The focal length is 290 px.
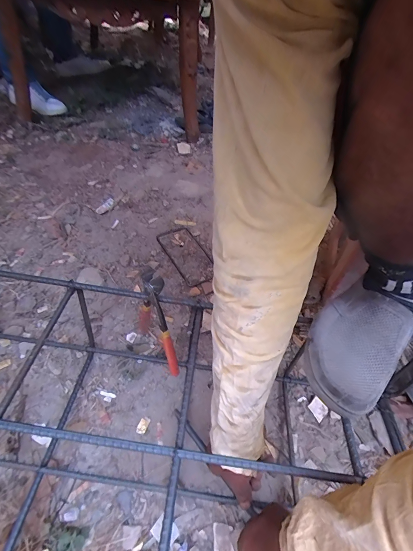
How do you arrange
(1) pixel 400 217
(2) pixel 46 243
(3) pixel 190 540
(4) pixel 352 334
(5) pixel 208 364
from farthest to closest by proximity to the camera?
1. (2) pixel 46 243
2. (5) pixel 208 364
3. (3) pixel 190 540
4. (4) pixel 352 334
5. (1) pixel 400 217

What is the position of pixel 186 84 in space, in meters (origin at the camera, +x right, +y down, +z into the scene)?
(-0.070, -0.668, 1.031)

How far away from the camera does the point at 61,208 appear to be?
808mm

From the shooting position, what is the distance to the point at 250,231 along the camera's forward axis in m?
0.245

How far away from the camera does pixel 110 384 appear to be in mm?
535

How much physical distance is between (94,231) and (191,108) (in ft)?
2.064

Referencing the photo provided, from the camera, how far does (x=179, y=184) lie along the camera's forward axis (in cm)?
93.7

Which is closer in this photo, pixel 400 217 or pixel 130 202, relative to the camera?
pixel 400 217

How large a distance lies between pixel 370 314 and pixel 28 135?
115.9cm

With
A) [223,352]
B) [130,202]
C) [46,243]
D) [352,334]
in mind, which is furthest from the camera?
[130,202]

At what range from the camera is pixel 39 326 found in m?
0.577

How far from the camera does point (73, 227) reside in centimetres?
75.7

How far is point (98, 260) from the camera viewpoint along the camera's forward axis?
2.277 ft

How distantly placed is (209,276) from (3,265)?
18.55 inches

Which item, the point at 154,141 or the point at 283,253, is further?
the point at 154,141

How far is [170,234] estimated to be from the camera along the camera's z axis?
79.2cm

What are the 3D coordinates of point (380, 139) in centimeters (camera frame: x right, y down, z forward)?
(9.8, -7.7, 16.6)

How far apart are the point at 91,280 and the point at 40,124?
75.0 cm

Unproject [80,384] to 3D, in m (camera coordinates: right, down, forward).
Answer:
(-0.221, 0.191, 0.516)

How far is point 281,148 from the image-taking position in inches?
7.91

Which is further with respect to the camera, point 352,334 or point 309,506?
point 352,334

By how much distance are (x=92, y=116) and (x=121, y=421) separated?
1183 mm

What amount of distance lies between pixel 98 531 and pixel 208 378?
26.6 cm
